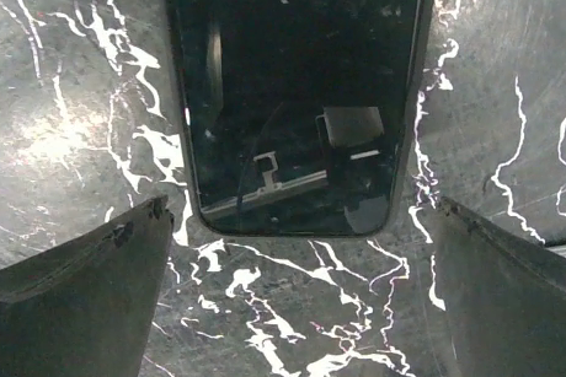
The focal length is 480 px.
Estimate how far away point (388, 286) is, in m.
0.22
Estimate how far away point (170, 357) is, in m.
0.25
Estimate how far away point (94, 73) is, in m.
0.16
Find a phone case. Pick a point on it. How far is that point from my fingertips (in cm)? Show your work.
Where the fingertips would meet: pixel (299, 206), depth ~ 14.9 cm
Phone case: pixel (298, 27), depth ~ 14.0 cm
Ahead = object depth - fingertip depth = 14.0 - 14.9 = -0.9 cm
Right of the fingertips ~ 0.0 cm
Down from the fingertips ~ -5.3 cm
Total distance = sqrt(ahead**2 + right**2 + down**2) = sqrt((-0.9)**2 + 0.0**2 + (-5.3)**2) = 5.4 cm
